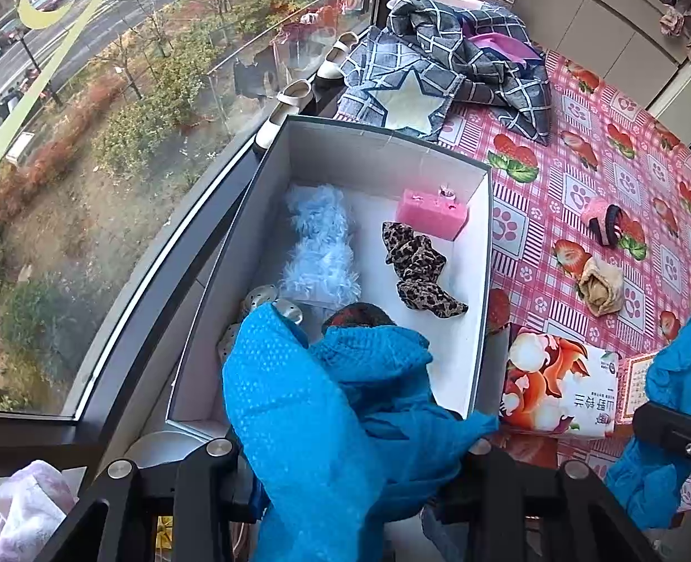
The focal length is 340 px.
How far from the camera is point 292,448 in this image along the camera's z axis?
5.8cm

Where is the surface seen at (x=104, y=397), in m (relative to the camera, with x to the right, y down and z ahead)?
(-0.544, 0.253, 0.598)

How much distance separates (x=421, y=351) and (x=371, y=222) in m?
0.293

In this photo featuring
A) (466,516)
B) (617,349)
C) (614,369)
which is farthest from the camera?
(617,349)

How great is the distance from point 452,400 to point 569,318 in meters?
0.218

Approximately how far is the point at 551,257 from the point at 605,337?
130mm

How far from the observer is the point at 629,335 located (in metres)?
0.349

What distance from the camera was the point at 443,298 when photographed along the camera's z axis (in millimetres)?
272

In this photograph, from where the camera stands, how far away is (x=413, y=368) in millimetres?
84

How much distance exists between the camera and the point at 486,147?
1.408ft

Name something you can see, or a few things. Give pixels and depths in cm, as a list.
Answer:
- box [478, 272]: 27.5 cm
- blue cloth [322, 417]: 6.0 cm

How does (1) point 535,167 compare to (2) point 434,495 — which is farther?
(1) point 535,167

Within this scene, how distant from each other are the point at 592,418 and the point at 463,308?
0.176 m

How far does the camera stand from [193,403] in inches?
9.14

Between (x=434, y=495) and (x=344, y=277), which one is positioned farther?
(x=344, y=277)

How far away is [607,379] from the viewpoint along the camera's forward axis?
262 mm

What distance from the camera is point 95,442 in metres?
0.559

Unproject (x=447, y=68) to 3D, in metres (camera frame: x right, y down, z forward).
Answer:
(0.154, -0.325, 0.433)
